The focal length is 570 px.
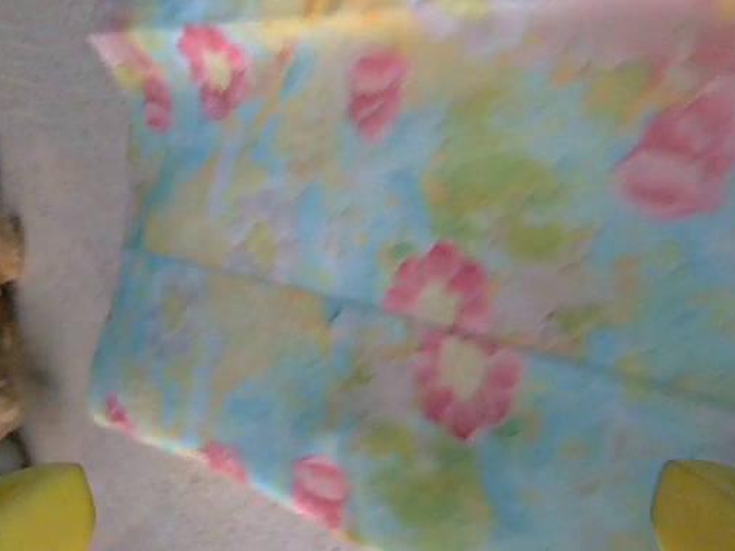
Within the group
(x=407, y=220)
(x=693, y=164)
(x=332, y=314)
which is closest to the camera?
(x=693, y=164)

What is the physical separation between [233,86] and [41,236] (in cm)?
28.1

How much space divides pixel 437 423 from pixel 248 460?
9.7cm

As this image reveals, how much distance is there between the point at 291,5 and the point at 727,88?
0.152 metres

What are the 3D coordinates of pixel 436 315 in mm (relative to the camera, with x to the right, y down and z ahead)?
(24, 14, 197)

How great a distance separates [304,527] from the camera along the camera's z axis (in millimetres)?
268

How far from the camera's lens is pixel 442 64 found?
0.617ft

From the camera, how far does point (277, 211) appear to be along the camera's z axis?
24.7cm

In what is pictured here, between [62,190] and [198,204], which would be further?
[62,190]

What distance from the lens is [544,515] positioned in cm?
16.4

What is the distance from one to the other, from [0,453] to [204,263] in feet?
1.227

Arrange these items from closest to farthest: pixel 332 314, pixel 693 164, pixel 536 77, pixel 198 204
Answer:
pixel 693 164 < pixel 536 77 < pixel 332 314 < pixel 198 204

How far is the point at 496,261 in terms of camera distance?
180mm

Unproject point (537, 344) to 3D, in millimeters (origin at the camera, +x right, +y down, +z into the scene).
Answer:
(51, 21, 172)

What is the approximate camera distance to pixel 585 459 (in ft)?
0.523

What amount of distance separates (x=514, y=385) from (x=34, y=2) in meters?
0.463

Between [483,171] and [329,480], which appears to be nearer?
[483,171]

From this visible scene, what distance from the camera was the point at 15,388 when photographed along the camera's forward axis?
0.427 m

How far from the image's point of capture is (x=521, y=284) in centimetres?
17.5

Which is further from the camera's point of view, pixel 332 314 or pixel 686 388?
pixel 332 314

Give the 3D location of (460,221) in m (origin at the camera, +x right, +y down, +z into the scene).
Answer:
(0.031, -0.018, 0.189)

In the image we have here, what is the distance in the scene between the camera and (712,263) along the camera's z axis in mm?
141

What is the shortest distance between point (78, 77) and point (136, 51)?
0.128 meters
